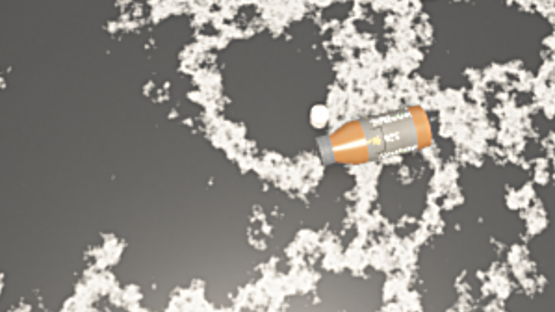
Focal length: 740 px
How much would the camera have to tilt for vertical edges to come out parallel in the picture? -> Around 77°.
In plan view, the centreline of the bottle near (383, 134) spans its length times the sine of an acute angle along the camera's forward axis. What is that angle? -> Around 14°.
